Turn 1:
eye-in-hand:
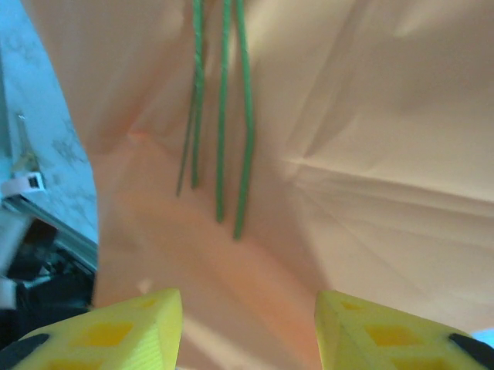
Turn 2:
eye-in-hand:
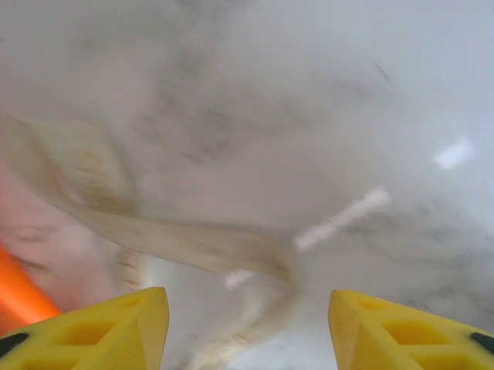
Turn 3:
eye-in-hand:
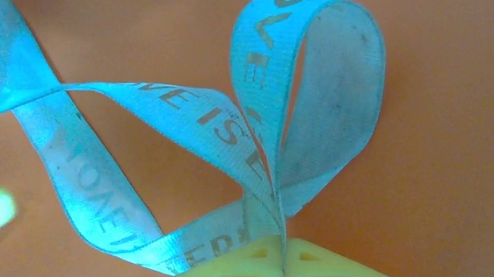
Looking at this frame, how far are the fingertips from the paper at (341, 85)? 0.049 meters from the fingertips.
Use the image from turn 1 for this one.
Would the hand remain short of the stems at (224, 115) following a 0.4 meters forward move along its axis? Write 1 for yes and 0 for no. 0
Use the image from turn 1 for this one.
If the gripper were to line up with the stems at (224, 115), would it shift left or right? Left, I think.
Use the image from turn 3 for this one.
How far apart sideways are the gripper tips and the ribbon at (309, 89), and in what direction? Looks like 0.007 meters to the right.
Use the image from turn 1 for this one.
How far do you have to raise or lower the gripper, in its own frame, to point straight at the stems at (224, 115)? Estimate: 0.023 meters up.
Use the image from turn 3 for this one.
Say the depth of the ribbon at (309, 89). About 0.098 meters.
